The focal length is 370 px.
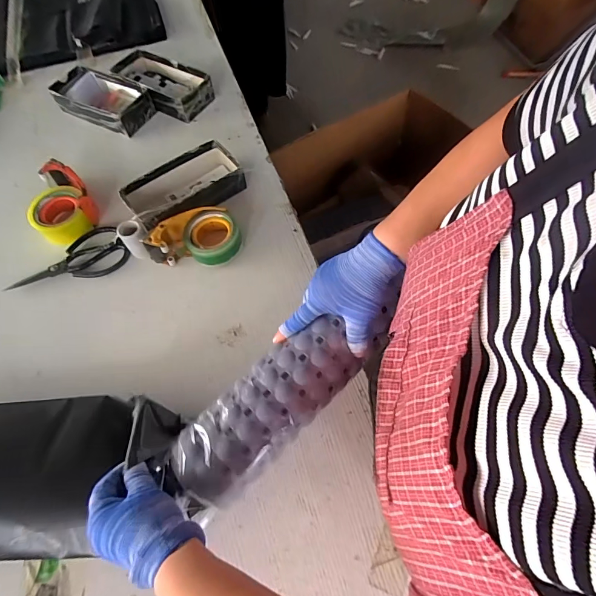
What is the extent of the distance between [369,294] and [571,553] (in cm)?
30.8

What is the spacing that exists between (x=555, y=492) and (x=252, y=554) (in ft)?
1.351

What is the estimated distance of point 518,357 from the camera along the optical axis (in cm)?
20.1

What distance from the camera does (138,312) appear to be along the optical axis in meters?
0.631

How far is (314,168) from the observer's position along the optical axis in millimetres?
1374

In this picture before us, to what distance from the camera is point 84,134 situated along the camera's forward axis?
85.8 centimetres

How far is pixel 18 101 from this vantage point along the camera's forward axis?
928 millimetres

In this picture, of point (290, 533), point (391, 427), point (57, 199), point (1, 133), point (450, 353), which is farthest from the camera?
point (1, 133)

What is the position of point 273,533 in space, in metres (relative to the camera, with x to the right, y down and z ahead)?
(-0.031, 0.297, 0.471)

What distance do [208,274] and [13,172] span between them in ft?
1.717

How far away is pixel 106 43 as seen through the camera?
1.024m

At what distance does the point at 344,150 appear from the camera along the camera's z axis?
4.520ft

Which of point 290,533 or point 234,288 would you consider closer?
point 290,533

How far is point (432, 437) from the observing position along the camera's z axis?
0.217m

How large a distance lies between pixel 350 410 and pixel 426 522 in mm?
322

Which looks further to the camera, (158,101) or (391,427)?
(158,101)

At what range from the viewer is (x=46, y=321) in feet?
1.997

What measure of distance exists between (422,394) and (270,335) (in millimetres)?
384

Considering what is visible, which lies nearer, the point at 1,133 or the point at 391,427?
the point at 391,427

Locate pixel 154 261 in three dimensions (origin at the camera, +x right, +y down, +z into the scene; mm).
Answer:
(-259, -66, 676)

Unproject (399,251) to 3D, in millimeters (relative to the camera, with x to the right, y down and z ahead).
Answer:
(113, -52, 415)

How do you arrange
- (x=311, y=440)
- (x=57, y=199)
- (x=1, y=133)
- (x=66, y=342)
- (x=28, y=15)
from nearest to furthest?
(x=311, y=440), (x=66, y=342), (x=57, y=199), (x=1, y=133), (x=28, y=15)

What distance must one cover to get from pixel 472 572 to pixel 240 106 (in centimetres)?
97.5
